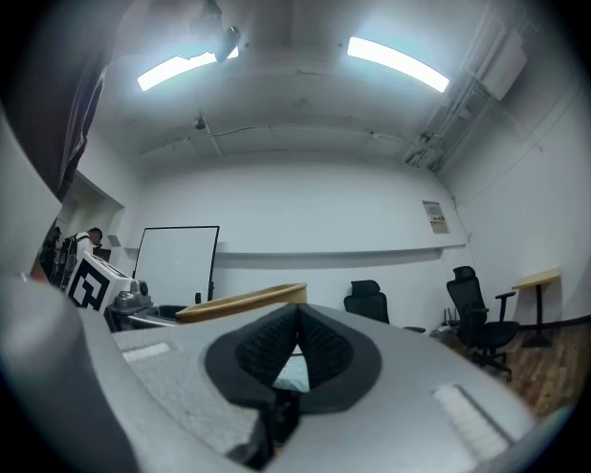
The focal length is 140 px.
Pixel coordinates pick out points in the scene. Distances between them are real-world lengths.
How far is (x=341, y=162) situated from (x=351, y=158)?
0.694 feet

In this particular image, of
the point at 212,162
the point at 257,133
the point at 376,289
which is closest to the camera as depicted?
the point at 376,289

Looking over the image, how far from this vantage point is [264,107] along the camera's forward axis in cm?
150.0

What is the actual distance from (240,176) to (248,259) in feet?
3.785

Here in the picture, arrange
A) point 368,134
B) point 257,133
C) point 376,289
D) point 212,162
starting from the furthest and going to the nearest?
point 212,162 > point 257,133 > point 368,134 > point 376,289

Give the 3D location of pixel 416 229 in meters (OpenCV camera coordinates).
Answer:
(1.635, -0.085, 1.611)

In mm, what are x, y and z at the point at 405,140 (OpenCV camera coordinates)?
(1677, -1450, 1606)

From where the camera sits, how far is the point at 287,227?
160.8 centimetres

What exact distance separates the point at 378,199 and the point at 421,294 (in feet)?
4.581

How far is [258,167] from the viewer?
1921 mm

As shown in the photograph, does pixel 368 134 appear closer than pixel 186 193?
Yes

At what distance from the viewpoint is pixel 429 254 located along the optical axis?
5.370 ft

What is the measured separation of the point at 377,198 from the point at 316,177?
0.882 m

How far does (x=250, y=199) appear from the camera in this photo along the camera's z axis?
173.1 centimetres

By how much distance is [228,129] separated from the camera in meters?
1.606

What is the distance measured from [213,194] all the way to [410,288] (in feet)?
9.367

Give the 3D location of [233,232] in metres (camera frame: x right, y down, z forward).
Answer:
(-0.707, -0.047, 1.585)

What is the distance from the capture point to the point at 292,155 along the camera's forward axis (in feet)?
6.577

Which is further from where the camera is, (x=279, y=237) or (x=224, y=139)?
(x=224, y=139)

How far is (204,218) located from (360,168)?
89.89 inches

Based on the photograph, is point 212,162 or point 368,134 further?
point 212,162

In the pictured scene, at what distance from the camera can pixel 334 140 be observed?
1866 mm

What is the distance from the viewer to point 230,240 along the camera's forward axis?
154.9cm
